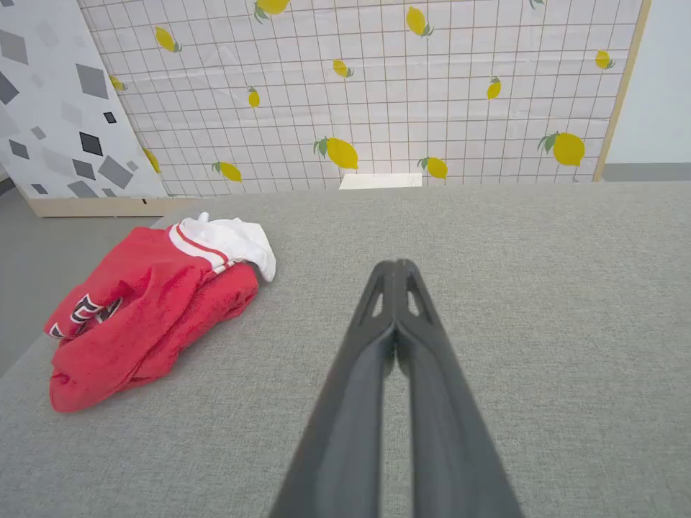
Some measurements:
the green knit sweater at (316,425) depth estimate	not in this picture
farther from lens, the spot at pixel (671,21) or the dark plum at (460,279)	dark plum not found
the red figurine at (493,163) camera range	no red figurine in view
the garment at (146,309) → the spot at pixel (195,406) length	7.3 centimeters
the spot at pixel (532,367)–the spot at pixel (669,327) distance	11.0 centimeters
